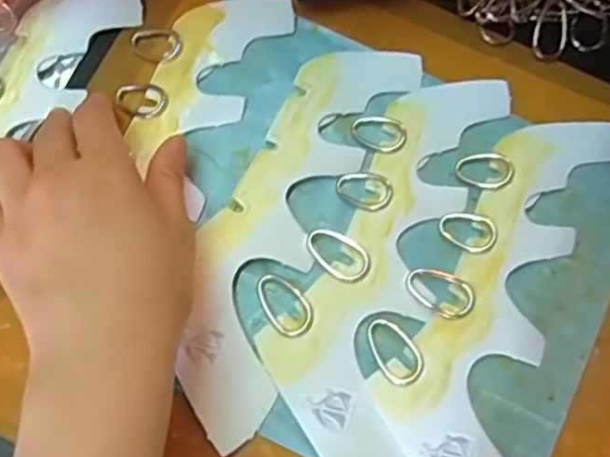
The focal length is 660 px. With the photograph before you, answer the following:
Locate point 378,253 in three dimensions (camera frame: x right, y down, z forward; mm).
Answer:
(37, 12, 332)

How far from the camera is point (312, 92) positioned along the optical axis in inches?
13.81

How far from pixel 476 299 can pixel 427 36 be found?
0.492ft

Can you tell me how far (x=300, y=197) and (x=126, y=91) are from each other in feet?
0.36

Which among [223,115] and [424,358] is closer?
[424,358]

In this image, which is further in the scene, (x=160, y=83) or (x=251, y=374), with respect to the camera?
(x=160, y=83)

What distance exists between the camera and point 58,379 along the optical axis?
239 millimetres

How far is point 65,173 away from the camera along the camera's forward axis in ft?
0.93

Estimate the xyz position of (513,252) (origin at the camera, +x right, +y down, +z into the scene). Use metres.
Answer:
(0.105, 0.012, 0.331)

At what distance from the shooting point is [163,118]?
35.0 cm

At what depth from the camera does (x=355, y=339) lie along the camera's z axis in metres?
0.33

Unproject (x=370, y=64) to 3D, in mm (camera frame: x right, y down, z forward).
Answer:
(36, -90, 359)

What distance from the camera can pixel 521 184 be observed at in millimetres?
336

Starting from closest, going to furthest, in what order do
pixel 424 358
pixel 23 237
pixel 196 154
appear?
pixel 23 237 < pixel 424 358 < pixel 196 154

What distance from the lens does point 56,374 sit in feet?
0.79

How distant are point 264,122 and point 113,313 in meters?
0.14

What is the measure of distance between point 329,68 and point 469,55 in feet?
0.27

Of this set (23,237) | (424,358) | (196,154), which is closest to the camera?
(23,237)

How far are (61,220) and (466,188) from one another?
19.7cm

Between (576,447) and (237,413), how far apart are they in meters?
0.16

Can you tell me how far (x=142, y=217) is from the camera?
0.906 feet

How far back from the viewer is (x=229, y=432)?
0.31m
